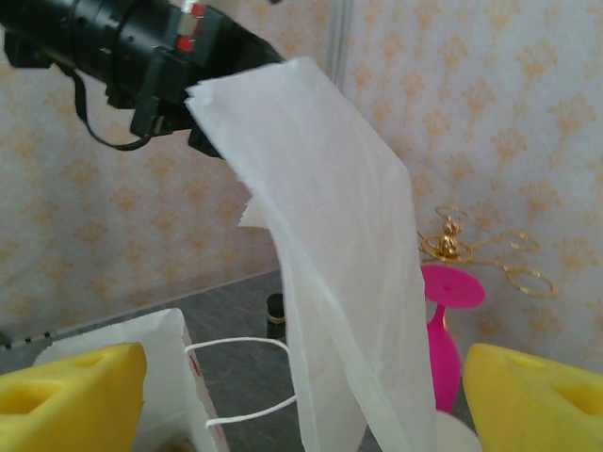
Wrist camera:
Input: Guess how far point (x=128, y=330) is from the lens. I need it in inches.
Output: 14.2 in
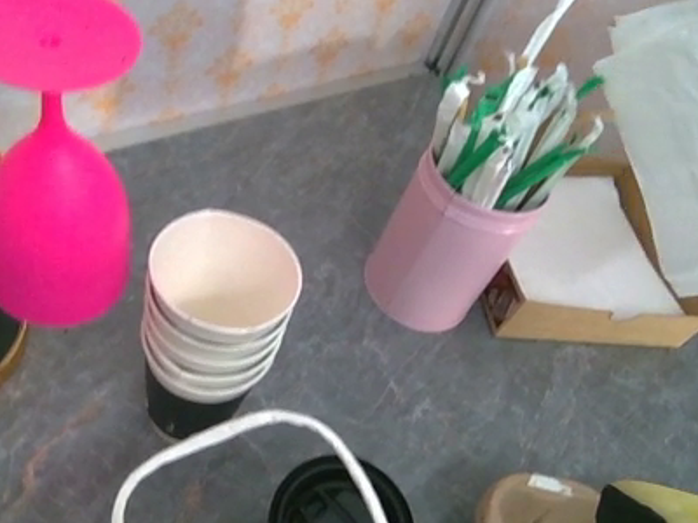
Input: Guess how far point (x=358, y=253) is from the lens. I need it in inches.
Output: 26.6 in
